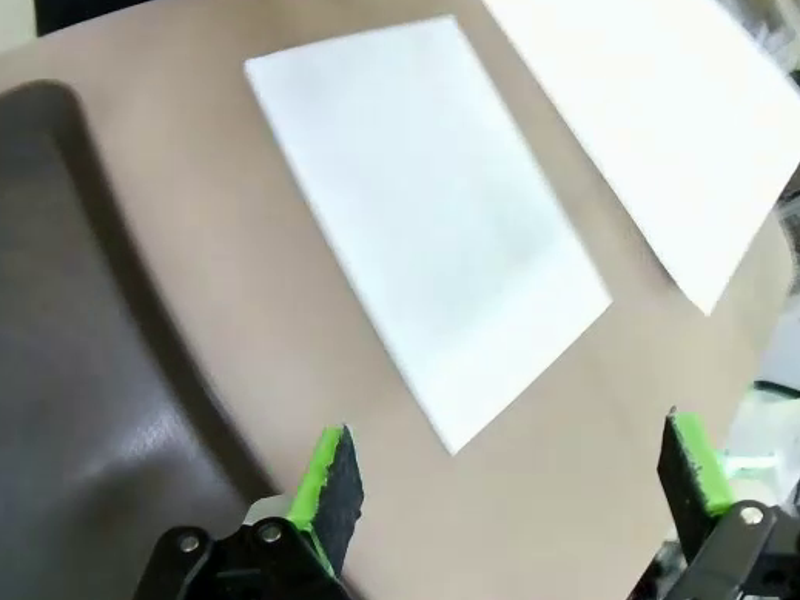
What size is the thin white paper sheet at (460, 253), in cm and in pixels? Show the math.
True size: about 30.1 cm
Endpoints: (341, 38), (531, 381)
Apparent size = sqrt((531 - 341)^2 + (381 - 38)^2) = 392 px
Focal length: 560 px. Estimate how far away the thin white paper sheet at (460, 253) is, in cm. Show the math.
Distance = focal length * true size / apparent size = 560 * 30.1 / 392 = 43.0 cm
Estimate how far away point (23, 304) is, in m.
0.218
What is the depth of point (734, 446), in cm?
77.8
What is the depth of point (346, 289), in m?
0.347
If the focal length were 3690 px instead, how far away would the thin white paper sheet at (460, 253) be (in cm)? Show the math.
Distance = focal length * true size / apparent size = 3690 * 30.1 / 392 = 283.3 cm
